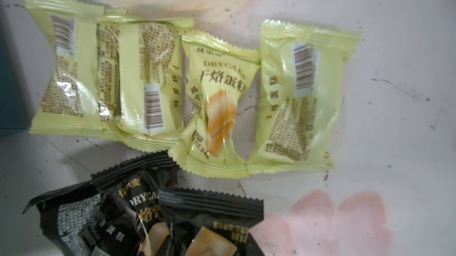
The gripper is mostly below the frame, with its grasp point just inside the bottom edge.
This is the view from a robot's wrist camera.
move to the black packet @ (130, 182) in tool frame = 0.045 meters to the left; 0.025 meters up; 0.018 meters forward
